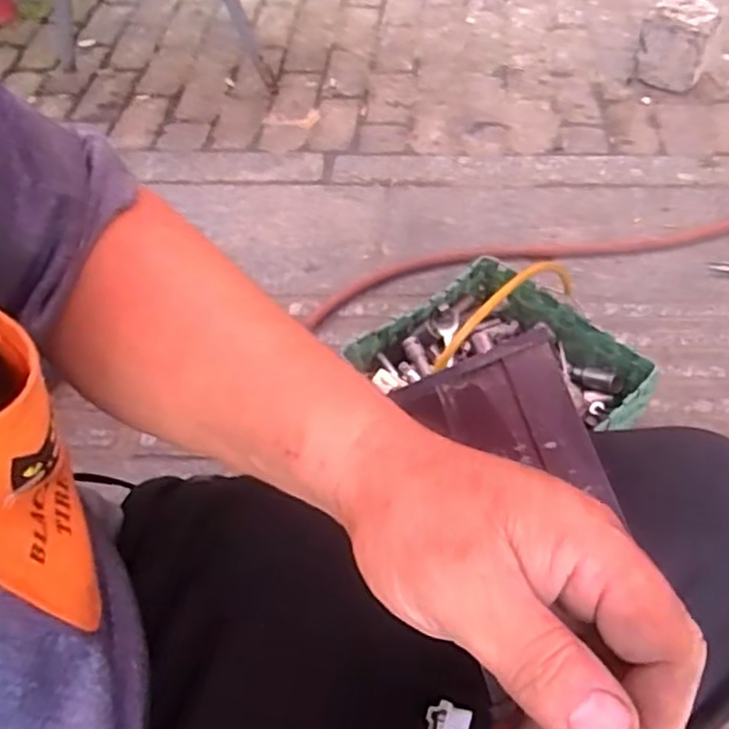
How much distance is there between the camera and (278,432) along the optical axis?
0.944 ft

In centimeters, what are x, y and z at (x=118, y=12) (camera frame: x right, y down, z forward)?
(-60.5, -90.0, 184.2)

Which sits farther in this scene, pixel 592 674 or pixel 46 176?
pixel 46 176

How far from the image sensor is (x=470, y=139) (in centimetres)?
139.7

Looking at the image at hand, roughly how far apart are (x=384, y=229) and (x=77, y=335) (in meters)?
0.901

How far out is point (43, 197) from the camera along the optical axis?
31.2 cm

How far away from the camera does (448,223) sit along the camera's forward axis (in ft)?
4.012

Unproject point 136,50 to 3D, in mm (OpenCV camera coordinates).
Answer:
(-525, -755, 1727)

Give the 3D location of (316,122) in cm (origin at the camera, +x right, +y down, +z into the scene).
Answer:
(-8.8, -51.3, 147.2)

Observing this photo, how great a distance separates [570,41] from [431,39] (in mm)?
345

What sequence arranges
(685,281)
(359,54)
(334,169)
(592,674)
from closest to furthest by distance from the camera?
(592,674) < (685,281) < (334,169) < (359,54)

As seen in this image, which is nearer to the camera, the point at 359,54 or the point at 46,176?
the point at 46,176

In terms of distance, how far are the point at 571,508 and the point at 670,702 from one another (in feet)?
0.202

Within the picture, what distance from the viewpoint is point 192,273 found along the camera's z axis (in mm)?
350

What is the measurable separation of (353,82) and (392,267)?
628mm

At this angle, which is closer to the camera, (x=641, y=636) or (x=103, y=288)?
(x=641, y=636)

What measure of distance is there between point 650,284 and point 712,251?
0.142 metres

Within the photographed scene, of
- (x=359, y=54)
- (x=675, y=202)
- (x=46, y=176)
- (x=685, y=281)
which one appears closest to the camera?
(x=46, y=176)

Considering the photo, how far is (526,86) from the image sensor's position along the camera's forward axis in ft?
4.916

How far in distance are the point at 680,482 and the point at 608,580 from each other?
0.140 m

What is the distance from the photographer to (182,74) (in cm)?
164.8

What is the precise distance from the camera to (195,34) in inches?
68.79

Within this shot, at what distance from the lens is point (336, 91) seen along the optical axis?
153.2 cm
